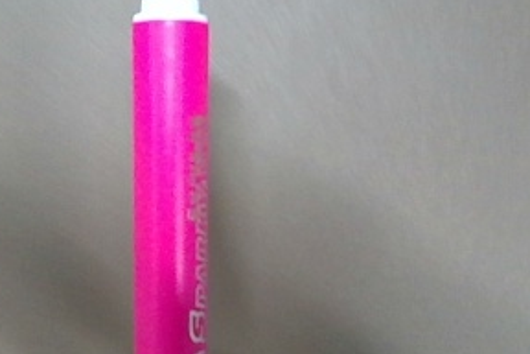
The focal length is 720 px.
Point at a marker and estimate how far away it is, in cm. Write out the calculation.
Position in the image: (168, 21)
Edge pixels: (135, 286), (207, 286)
Size in the image = 207 − 135 = 72 px
True size ≈ 1.4 cm
Distance from the camera = focal length × true size / size in the image = 720 × 1.4 / 72 = 14.0 cm
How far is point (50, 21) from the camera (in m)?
0.193
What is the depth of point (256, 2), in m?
0.191
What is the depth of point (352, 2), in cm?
19.0
